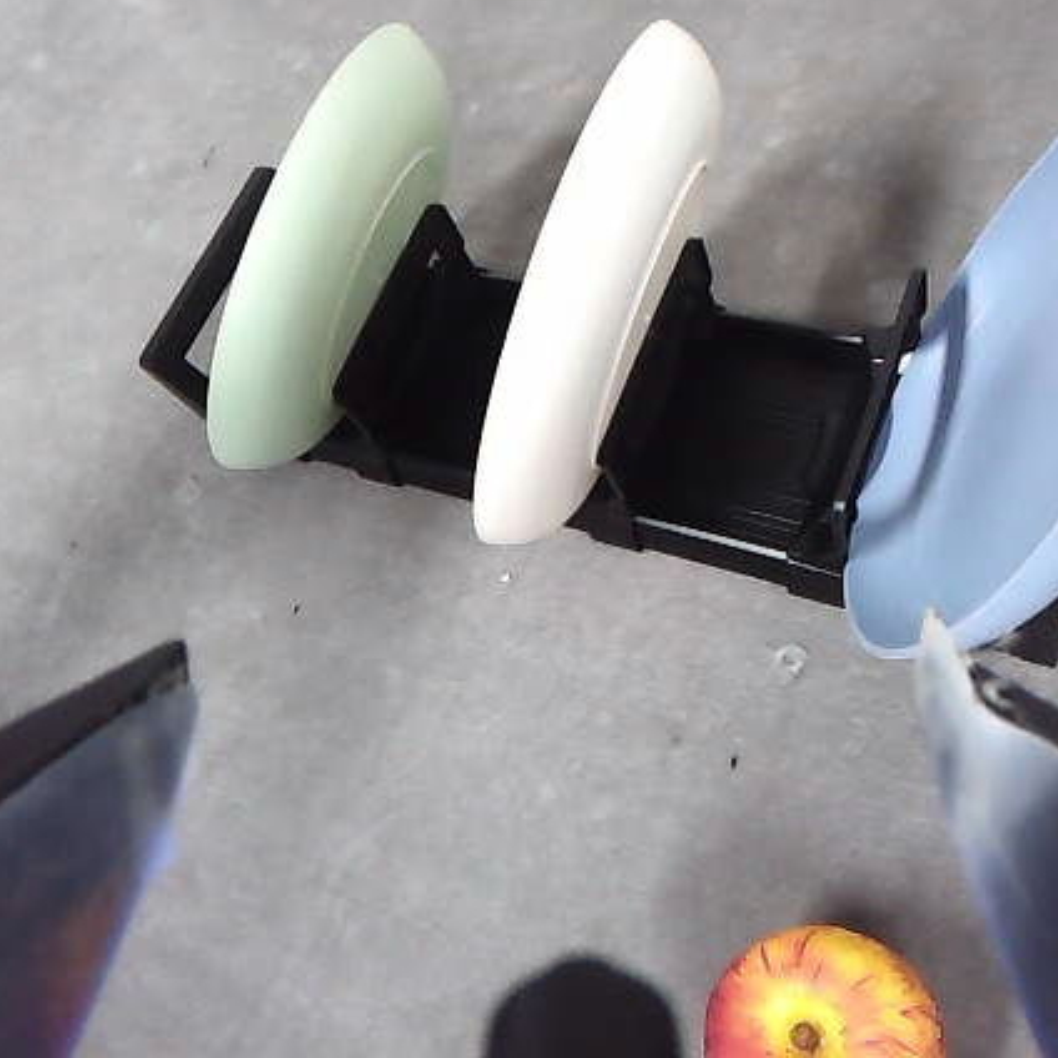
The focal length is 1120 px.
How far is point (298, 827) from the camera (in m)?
0.465
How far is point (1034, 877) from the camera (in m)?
0.108
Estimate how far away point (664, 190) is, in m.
0.350
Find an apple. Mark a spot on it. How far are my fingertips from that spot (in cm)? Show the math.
Where the fingertips would meet: at (565, 672), depth ≈ 13.4 cm
Apple: at (819, 994), depth ≈ 32.6 cm
Ahead = object depth − fingertip depth = 32.6 − 13.4 = 19.2 cm
Right of the fingertips ≈ 7.3 cm
Down from the fingertips ≈ 13.0 cm
Distance = √(ahead² + right² + down²) = √(19.2² + 7.3² + 13.0²) = 24.3 cm
